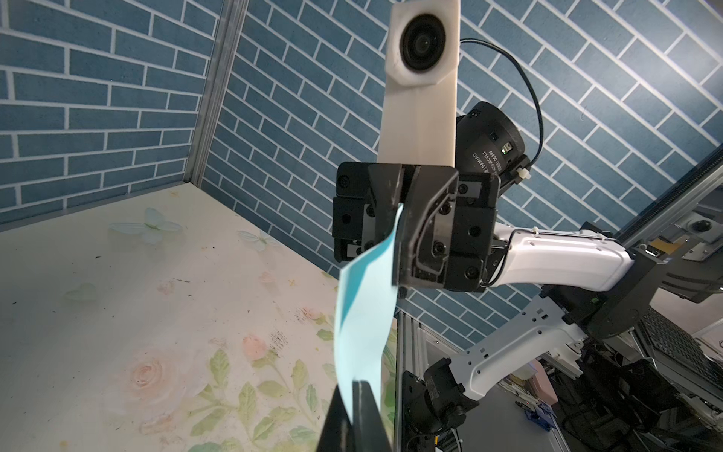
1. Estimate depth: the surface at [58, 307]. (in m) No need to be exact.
Approximately 0.34 metres
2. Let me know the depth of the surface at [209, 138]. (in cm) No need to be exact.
Approximately 67 centimetres
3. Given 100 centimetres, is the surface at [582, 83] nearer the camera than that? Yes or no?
Yes
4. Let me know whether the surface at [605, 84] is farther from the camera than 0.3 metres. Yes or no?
Yes
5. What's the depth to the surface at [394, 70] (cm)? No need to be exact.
Approximately 13 centimetres
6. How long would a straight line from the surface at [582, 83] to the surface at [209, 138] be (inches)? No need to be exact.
Approximately 33 inches
